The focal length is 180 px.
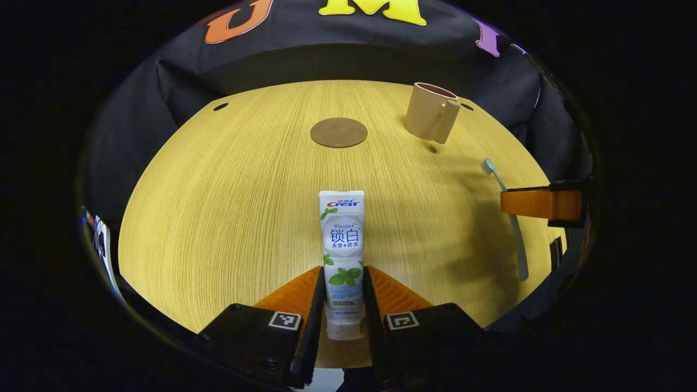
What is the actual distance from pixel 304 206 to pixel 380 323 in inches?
6.76

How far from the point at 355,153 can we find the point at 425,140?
0.150 meters

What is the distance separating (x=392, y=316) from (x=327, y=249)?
0.072 metres

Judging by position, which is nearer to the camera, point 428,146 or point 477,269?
point 477,269

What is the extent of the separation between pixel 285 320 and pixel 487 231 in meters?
0.279

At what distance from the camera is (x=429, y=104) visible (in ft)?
0.801

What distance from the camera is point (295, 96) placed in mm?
400

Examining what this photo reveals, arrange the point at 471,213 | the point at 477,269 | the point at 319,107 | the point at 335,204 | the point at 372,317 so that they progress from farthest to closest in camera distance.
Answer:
the point at 319,107
the point at 471,213
the point at 477,269
the point at 335,204
the point at 372,317

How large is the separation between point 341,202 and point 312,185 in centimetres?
10.9

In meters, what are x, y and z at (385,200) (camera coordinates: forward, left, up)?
(0.218, -0.048, -0.004)

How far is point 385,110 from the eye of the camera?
0.353 m

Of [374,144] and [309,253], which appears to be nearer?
[309,253]

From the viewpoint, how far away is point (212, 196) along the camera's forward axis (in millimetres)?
207

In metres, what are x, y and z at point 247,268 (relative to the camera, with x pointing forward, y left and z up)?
(0.158, 0.116, -0.092)

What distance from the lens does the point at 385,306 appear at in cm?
8.1

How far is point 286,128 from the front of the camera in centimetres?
30.1

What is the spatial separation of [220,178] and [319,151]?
17.6cm

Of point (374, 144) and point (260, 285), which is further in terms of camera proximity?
point (374, 144)

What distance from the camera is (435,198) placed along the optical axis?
0.224m

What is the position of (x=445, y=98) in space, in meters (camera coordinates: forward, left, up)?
(0.216, -0.168, 0.196)

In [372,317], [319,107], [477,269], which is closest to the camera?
[372,317]

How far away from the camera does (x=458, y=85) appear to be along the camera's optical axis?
0.482 m

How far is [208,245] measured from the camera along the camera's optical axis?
0.166 meters
